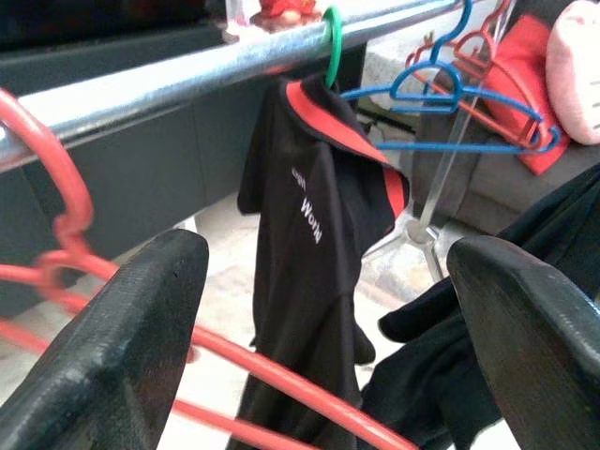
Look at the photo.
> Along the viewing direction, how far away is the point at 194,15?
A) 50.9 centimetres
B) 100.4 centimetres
B
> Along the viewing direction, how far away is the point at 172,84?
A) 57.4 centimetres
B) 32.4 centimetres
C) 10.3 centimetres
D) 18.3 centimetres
D
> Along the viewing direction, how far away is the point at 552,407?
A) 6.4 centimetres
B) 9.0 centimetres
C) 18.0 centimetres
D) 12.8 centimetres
A
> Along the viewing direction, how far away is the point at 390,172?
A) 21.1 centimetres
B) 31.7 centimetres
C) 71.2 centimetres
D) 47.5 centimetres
B
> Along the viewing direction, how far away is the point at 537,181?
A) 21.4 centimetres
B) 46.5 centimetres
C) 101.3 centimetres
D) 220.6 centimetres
C
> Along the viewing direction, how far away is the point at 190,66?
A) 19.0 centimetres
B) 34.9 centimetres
A
